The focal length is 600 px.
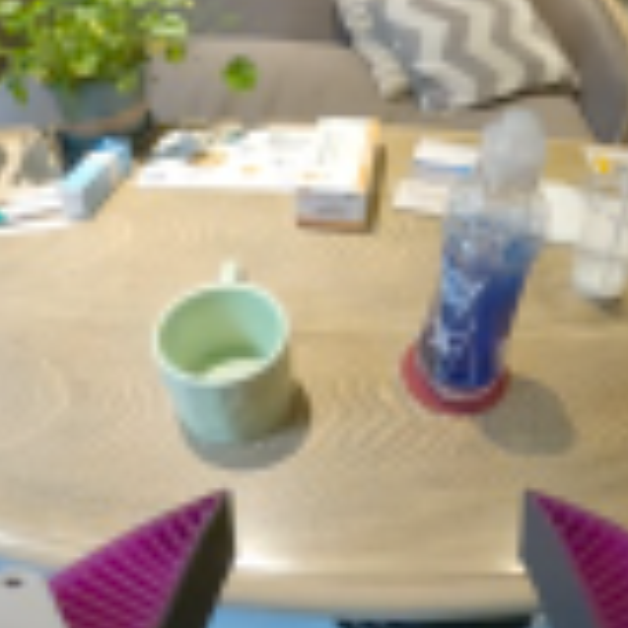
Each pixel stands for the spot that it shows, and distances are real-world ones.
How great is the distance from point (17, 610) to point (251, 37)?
1733 mm

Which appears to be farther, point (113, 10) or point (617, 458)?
point (113, 10)

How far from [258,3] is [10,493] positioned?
151.2 cm

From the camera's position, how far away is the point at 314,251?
24.27 inches

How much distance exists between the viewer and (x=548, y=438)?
447 millimetres

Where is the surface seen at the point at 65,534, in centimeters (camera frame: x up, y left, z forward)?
(-16.3, 18.5, 39.5)

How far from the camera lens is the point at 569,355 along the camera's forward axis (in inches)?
19.96

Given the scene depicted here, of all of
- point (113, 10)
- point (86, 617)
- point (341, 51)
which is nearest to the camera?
point (86, 617)

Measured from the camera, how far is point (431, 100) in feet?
4.309

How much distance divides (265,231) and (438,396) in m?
0.273

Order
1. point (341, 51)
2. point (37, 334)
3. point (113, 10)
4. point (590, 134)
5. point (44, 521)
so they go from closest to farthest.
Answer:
1. point (44, 521)
2. point (37, 334)
3. point (113, 10)
4. point (590, 134)
5. point (341, 51)

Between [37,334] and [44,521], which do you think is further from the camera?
[37,334]

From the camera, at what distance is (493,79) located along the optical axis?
4.225 ft

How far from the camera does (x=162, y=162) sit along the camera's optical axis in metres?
0.747

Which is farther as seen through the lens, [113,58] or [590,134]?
[590,134]

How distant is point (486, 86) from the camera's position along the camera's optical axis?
50.79 inches

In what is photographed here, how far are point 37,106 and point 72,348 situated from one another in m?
1.003

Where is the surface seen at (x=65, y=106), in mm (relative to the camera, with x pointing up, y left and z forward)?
(258, 327, 698)

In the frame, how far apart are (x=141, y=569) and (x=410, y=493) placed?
13.26 inches

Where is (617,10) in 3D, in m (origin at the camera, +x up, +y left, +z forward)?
(0.731, -0.719, 1.186)

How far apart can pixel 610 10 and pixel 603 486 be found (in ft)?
4.117

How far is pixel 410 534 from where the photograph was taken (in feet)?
1.300

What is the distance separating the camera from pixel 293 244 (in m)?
0.623
